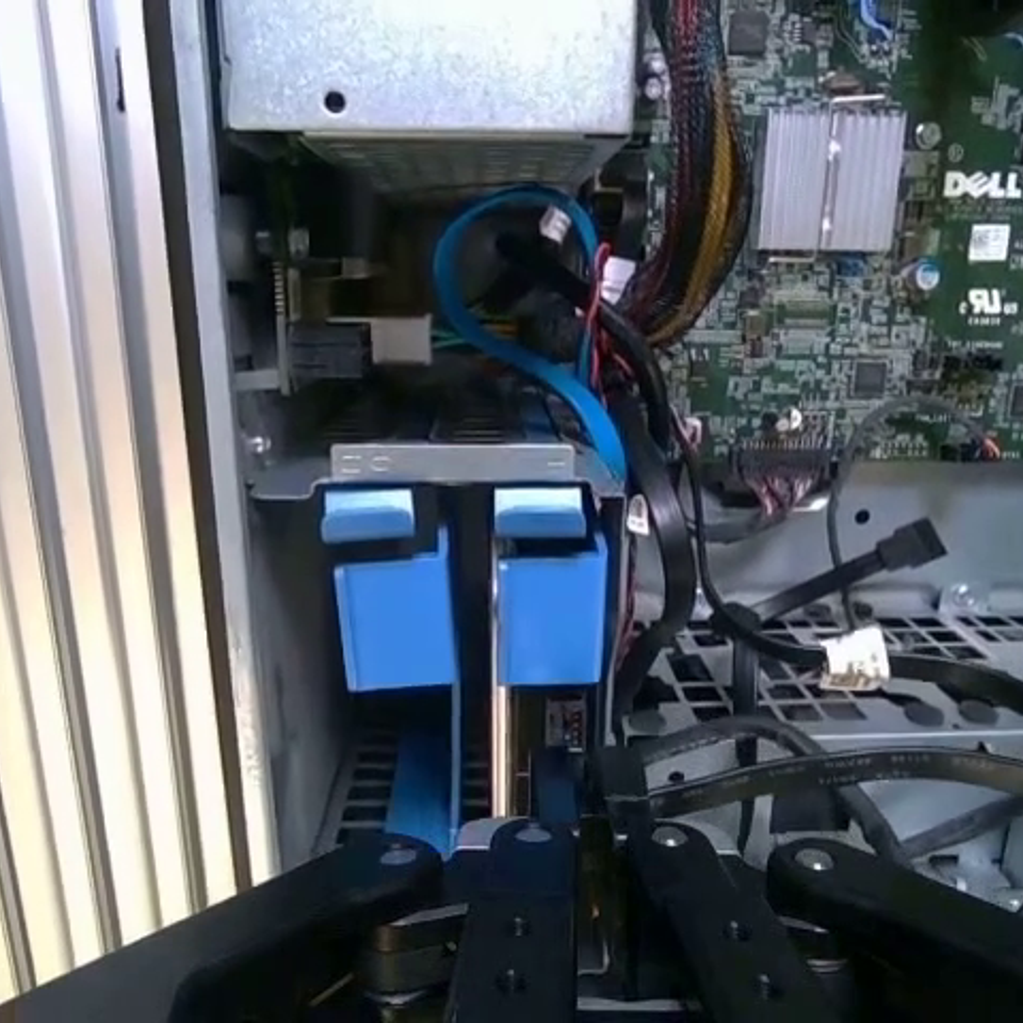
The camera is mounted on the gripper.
To blur out the silver heatsink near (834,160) for privacy, which half of the image should I blur, right or left? Return JSON.
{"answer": "right"}
Which way does the motherboard near (1017,288) travel if it's shoved outward, away from the photo's middle, left or right? Return JSON.
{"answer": "right"}
